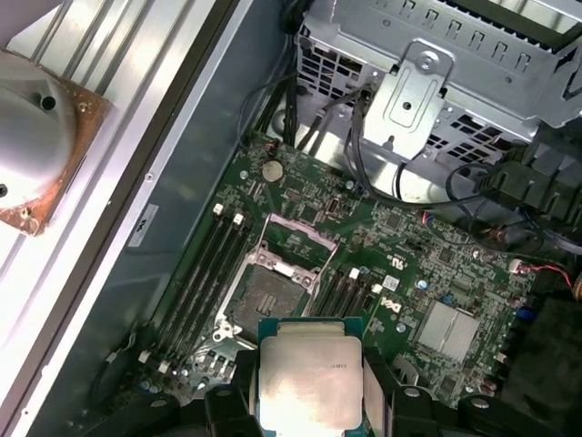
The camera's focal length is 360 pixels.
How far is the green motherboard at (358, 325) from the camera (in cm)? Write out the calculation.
Physical size ≈ 29.8 cm
Endpoints: (189, 244), (481, 385)
Apparent size = √((481 − 189)² + (385 − 244)²) = 324 px
Distance from the camera = focal length × physical size / apparent size = 360 × 29.8 / 324 = 33.1 cm
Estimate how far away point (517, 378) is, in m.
0.29
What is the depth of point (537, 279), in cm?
32.9
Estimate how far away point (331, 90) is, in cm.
33.9
